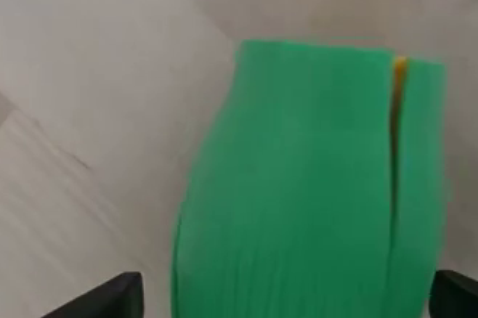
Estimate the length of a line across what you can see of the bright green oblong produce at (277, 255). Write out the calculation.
Real size: about 4.9 cm
Endpoints: (175, 246), (433, 269)
Size in the image = sqrt((433 - 175)^2 + (269 - 246)^2) = 259 px
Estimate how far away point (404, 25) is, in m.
0.101
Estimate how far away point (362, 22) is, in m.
0.102
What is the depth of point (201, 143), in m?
0.111
